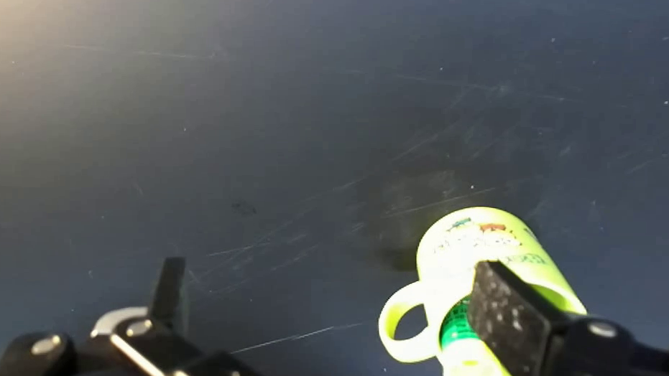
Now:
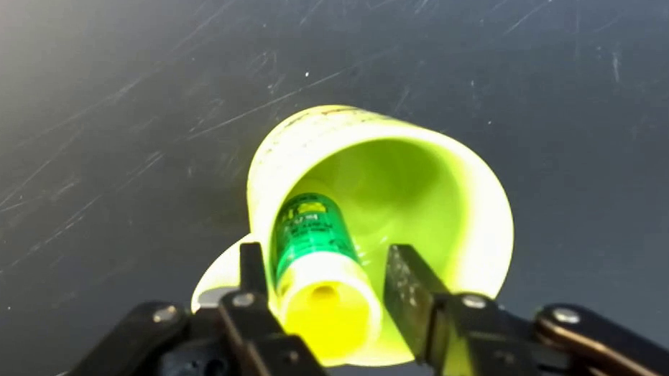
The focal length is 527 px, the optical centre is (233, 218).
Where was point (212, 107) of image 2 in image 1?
[402, 200]
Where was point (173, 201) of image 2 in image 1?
[366, 252]
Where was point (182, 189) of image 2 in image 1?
[374, 246]
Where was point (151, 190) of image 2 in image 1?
[353, 244]
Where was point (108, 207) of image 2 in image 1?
[323, 251]
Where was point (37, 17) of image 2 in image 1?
[299, 140]
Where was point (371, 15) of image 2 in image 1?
[525, 155]
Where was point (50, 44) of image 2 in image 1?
[304, 156]
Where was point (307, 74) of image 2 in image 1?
[472, 187]
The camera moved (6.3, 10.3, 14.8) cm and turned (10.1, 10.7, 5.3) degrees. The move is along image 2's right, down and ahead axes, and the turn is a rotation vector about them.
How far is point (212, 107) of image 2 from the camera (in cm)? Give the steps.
In image 1: (402, 200)
Lens distortion: small
With the camera's turn undone = (402, 200) rotated by (-10.1, -10.7, -5.3) degrees = (301, 282)
Parallax in y = 282 - 107 = 175 px
Pixels from centre = 282 - 218 = 64 px
Depth = (focal length * move down - pixels from centre * move ahead) / parallax = (527 * 10.3 - 64 * 14.8) / 175 = (5428.1 - 947.2) / 175 = 4480.9 / 175 = 25.6 cm
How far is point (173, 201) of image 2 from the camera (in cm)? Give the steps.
In image 1: (366, 252)
Lens distortion: small
With the camera's turn undone = (366, 252) rotated by (-10.1, -10.7, -5.3) degrees = (274, 337)
Parallax in y = 337 - 201 = 136 px
Pixels from centre = 337 - 218 = 119 px
Depth = (focal length * move down - pixels from centre * move ahead) / parallax = (527 * 10.3 - 119 * 14.8) / 136 = (5428.1 - 1761.2) / 136 = 3666.9 / 136 = 27.0 cm
